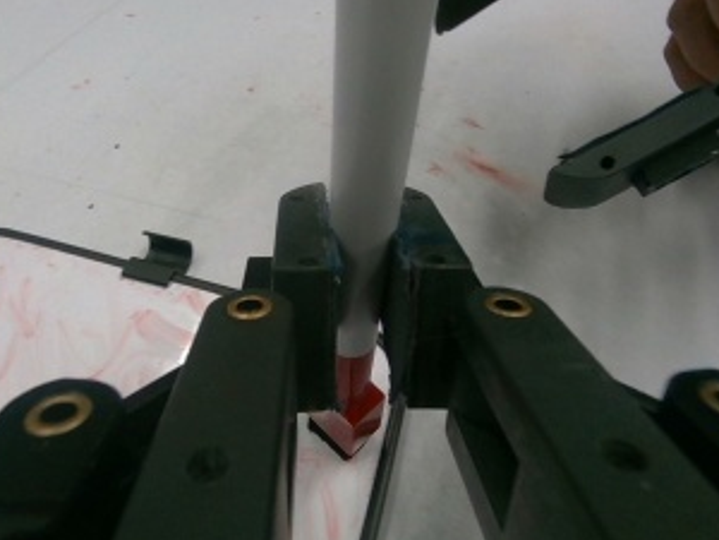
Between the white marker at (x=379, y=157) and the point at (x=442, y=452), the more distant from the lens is the point at (x=442, y=452).
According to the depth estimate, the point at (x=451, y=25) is 0.158 m from the camera.
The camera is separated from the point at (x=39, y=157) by 0.205 m.
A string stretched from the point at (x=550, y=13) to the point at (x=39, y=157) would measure 0.287 m.
